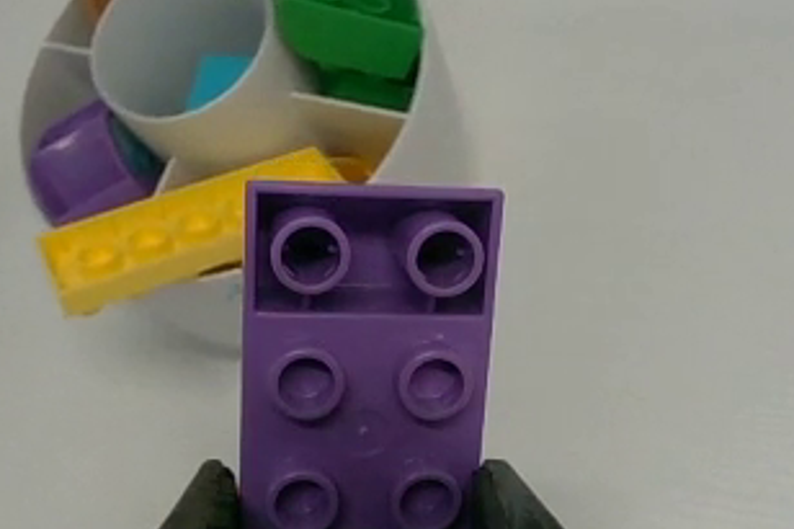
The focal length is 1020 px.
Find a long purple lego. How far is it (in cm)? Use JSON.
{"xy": [369, 365], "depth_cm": 13.2}
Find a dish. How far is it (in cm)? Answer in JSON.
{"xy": [32, 117], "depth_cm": 36.2}
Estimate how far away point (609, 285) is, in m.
0.373
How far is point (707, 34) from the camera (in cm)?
39.8
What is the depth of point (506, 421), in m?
0.367
